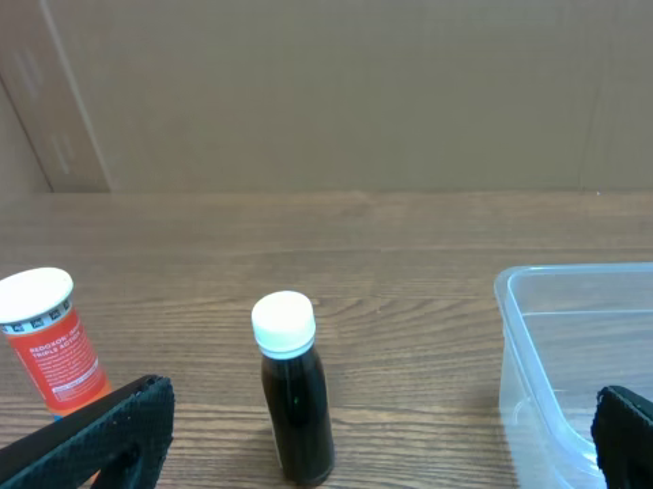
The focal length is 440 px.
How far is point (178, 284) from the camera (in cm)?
43.2
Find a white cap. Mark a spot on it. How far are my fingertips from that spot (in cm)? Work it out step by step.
Where the fingertips would meet: pixel (378, 401), depth ≈ 9.5 cm
White cap: pixel (282, 313), depth ≈ 21.3 cm
Forward = object depth - fingertip depth = 21.3 - 9.5 = 11.8 cm
Right of the fingertips ≈ -4.8 cm
Down from the fingertips ≈ -0.1 cm
Total distance = sqrt(forward^2 + right^2 + down^2) = sqrt(11.8^2 + (-4.8)^2 + (-0.1)^2) = 12.7 cm
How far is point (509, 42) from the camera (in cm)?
52.0
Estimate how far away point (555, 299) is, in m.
0.258
